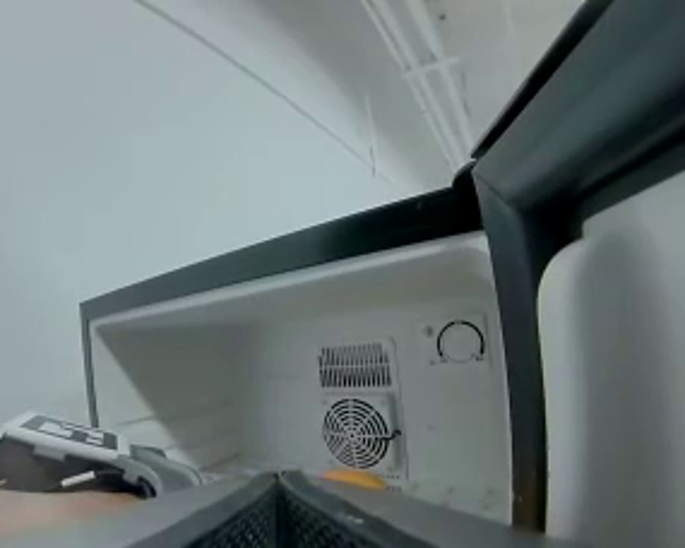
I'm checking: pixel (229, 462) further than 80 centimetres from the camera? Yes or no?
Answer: No
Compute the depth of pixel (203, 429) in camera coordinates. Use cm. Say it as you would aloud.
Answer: Thirty-nine centimetres
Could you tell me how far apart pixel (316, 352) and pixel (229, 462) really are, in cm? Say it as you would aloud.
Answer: Nineteen centimetres
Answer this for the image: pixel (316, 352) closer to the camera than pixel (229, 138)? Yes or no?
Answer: Yes
